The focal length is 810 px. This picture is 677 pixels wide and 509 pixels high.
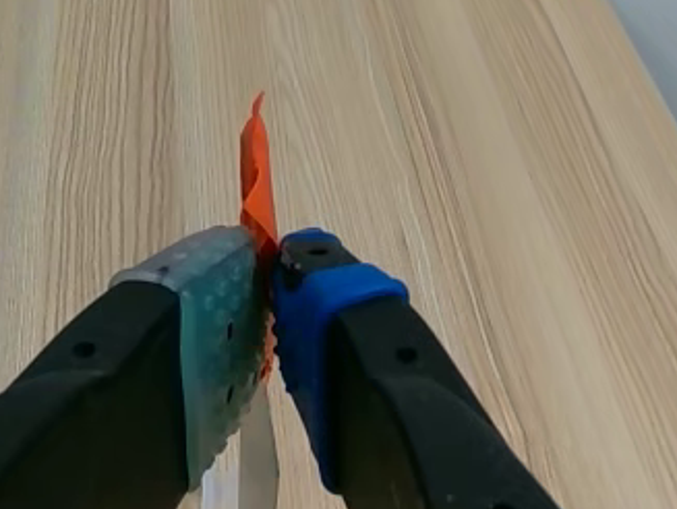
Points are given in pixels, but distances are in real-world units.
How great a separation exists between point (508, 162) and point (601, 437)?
0.211 m

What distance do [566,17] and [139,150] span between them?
1.301 ft

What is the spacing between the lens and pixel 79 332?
0.302ft

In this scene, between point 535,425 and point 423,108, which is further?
point 423,108

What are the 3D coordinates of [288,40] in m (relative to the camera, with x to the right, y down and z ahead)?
(-0.038, -0.165, 0.621)

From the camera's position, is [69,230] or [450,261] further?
[450,261]

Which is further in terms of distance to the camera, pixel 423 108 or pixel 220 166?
pixel 423 108

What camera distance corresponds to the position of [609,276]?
0.537 m

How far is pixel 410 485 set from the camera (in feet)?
0.233

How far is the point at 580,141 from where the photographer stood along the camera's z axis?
61.1cm

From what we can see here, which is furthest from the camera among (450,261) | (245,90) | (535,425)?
(245,90)

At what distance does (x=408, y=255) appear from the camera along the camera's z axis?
51.8 centimetres

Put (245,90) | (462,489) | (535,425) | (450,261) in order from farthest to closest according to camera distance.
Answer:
(245,90) > (450,261) > (535,425) > (462,489)

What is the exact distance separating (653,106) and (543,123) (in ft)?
0.353

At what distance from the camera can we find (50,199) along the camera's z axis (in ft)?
1.628

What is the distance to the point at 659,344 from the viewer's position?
51.0 centimetres

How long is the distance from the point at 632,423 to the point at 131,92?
39.0cm

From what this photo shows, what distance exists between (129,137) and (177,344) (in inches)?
18.13

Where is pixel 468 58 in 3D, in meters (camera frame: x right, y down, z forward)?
(0.104, -0.156, 0.645)

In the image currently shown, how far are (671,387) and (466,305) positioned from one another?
5.30 inches

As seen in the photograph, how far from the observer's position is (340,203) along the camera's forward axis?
0.534m

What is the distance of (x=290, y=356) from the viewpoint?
117 millimetres

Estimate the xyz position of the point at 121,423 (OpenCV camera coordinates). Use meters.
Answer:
(-0.023, 0.018, 0.086)
